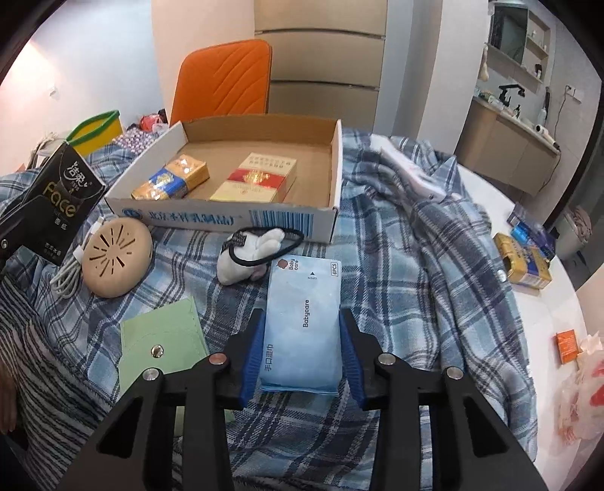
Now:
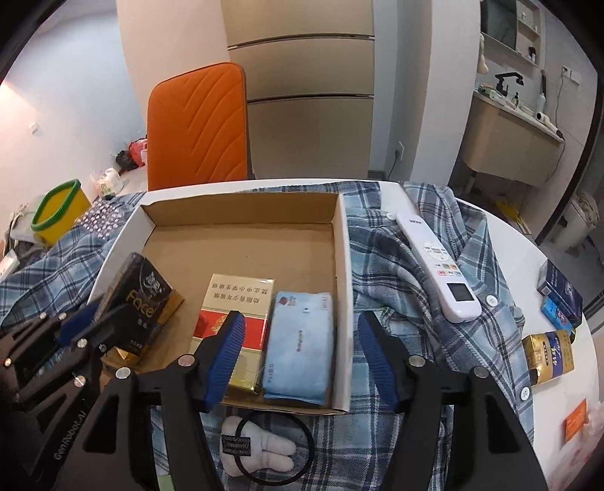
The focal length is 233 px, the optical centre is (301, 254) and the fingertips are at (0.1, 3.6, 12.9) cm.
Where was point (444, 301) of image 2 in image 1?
[413, 181]
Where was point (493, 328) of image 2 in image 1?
[458, 210]
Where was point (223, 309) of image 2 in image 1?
[252, 169]
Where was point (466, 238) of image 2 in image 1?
[437, 166]
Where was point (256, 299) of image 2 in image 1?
[281, 166]
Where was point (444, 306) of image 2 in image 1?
[414, 184]
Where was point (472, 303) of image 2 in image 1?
[438, 188]
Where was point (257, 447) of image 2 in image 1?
[251, 245]
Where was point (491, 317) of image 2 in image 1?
[456, 203]
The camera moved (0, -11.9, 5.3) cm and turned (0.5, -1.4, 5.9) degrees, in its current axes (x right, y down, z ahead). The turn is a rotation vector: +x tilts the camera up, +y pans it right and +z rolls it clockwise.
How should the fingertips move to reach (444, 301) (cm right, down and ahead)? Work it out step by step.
Same point in image 1: (413, 181)
Lens distortion: too large to triangulate
Depth by eye ≈ 14.8 cm
Right of the camera ≈ 10.7 cm
Down from the camera ≈ 3.5 cm
Offset = (right, down, depth) − fingertips = (10.7, 3.5, 14.8) − (0.1, 3.6, 12.9) = (10.6, -0.1, 1.9) cm
Would the fingertips close on that exact spot? no
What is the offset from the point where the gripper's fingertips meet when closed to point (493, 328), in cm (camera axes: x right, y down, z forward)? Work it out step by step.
Same point in image 1: (458, 210)
Lens distortion: too large to triangulate
Depth by eye ≈ 13.3 cm
Right of the camera ≈ 15.5 cm
Down from the camera ≈ 6.0 cm
Offset = (right, down, depth) − fingertips = (15.5, 6.0, 13.3) − (0.1, 3.6, 12.9) = (15.4, 2.4, 0.4) cm
Would the fingertips close on that exact spot? no
